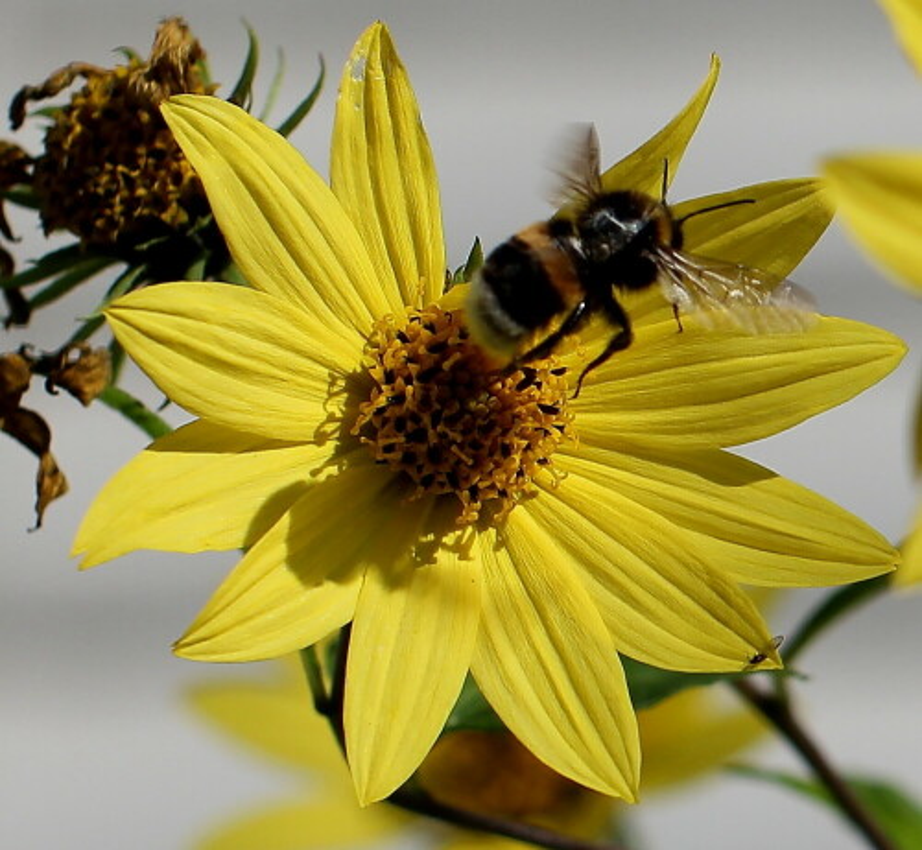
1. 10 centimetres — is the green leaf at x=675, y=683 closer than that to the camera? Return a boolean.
False
